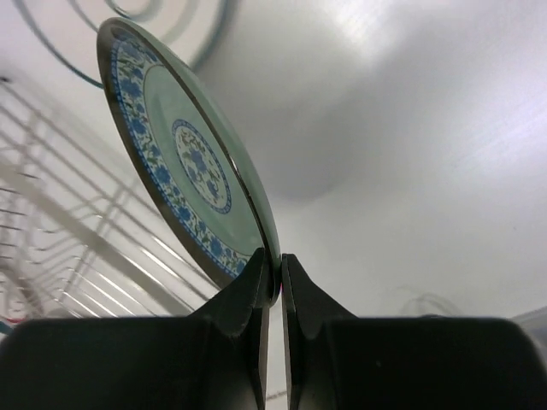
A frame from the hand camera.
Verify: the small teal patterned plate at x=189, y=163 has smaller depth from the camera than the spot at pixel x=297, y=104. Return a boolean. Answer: true
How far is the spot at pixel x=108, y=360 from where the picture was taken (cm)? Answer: about 3.1 cm
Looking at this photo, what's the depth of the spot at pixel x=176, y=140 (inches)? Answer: about 6.7 in
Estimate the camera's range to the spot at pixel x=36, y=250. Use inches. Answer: about 18.9 in
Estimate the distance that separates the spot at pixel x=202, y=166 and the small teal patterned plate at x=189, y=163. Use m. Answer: about 0.010 m
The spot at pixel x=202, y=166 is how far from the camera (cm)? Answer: about 17.0 cm
